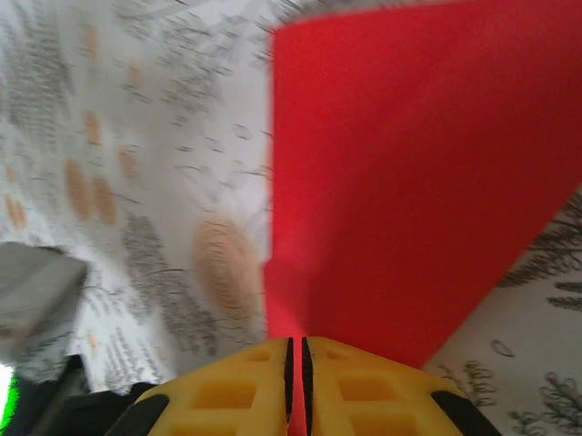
how far away is the paper near (409, 182) from the camera in this shot
6.9 cm

Seen from the camera, which is farther off, the spot at pixel (408, 159) or the spot at pixel (263, 274)?
the spot at pixel (263, 274)

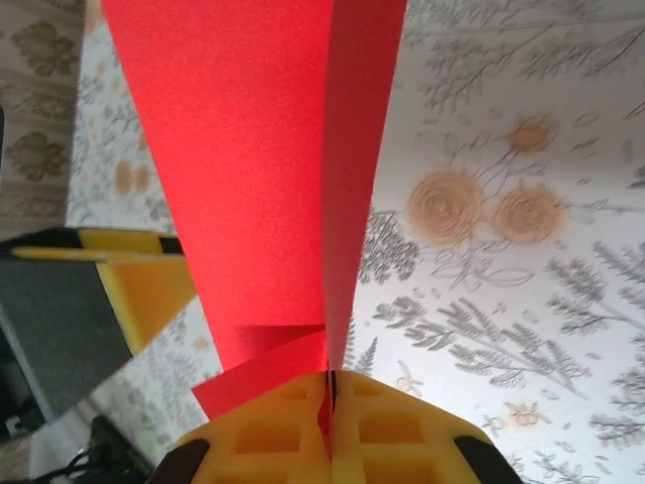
how far away is the flimsy-looking paper plane near (262, 182) from the camera in this shot
9.1 cm

Seen from the camera, which is farther off, the spot at pixel (571, 312) or the spot at pixel (163, 269)?
the spot at pixel (571, 312)

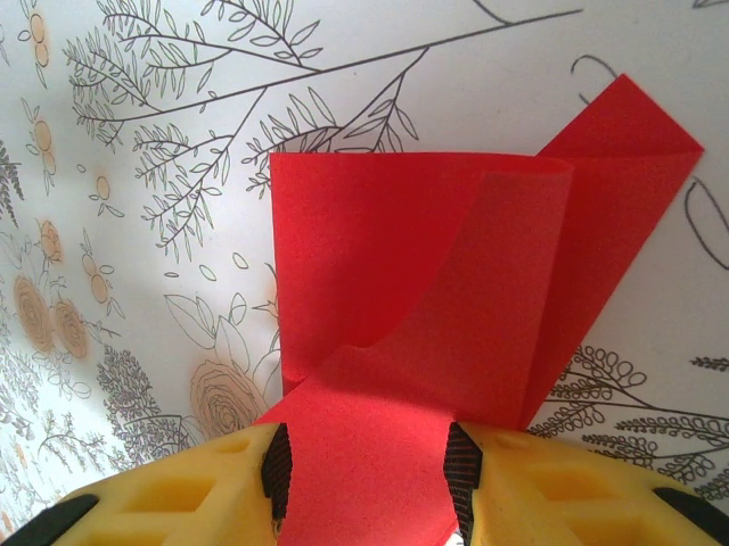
how far away is the paper near (422, 228) from the camera in this shot
8.3 cm

Seen from the camera, which is farther off, the spot at pixel (529, 74) or the spot at pixel (424, 476)?
the spot at pixel (424, 476)

